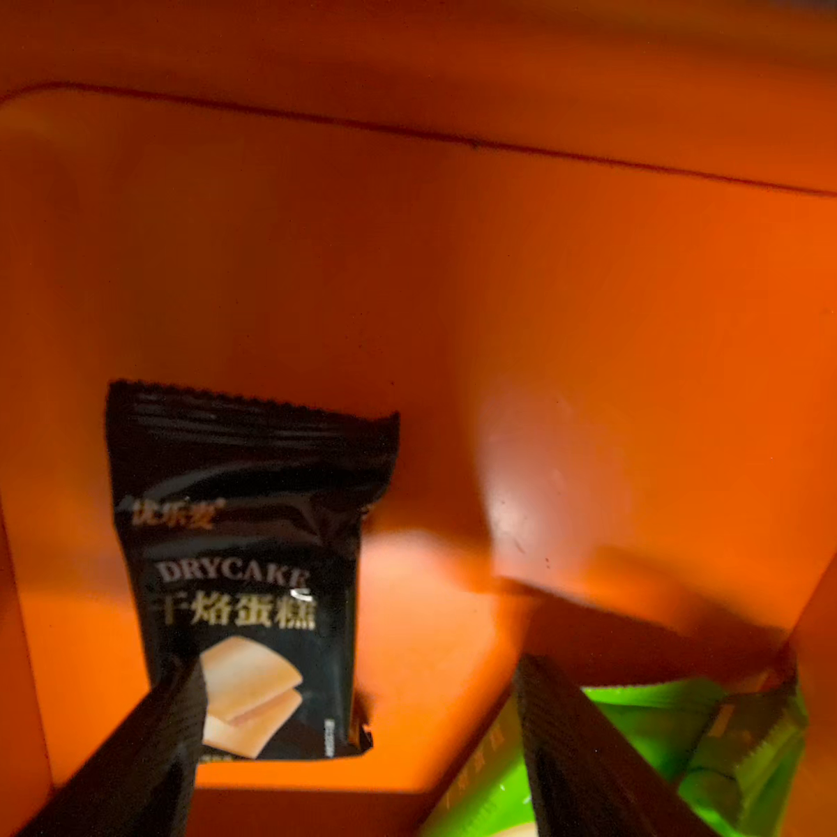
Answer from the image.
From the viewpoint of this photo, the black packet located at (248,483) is 8.7 centimeters away.
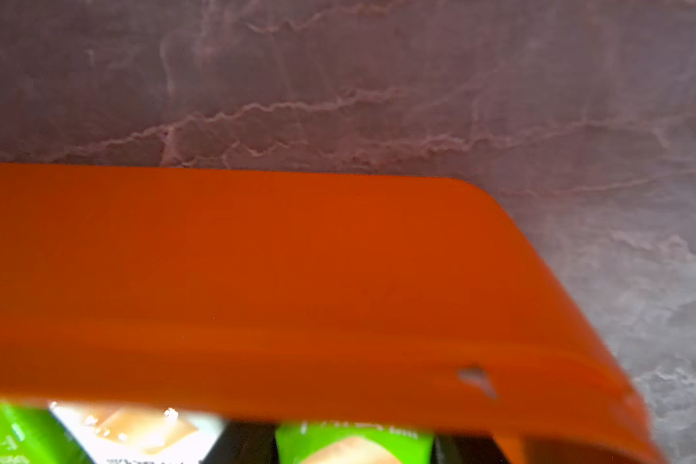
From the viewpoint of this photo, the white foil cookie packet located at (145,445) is 8.6 centimeters away.
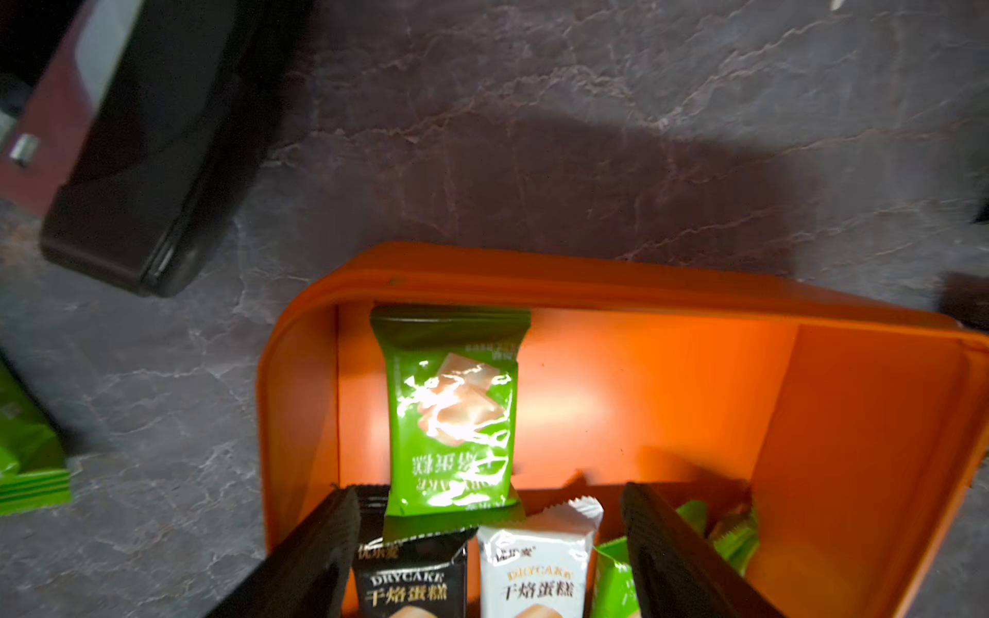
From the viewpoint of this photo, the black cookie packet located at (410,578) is 13.3 centimeters away.
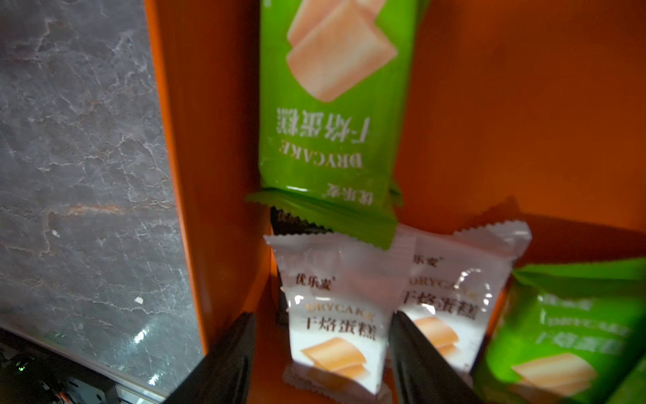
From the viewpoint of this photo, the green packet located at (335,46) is 6.0 centimeters away.
